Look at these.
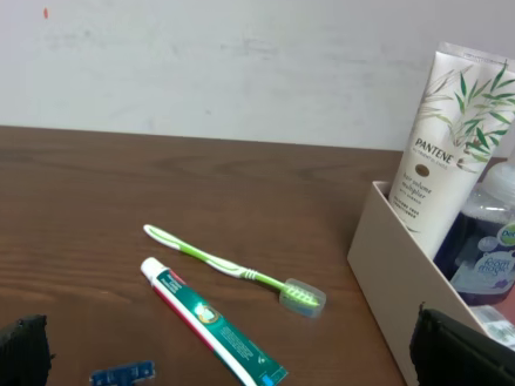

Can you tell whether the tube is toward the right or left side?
right

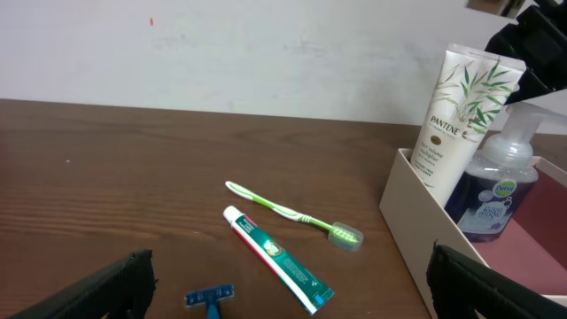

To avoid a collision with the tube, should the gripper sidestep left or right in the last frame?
left

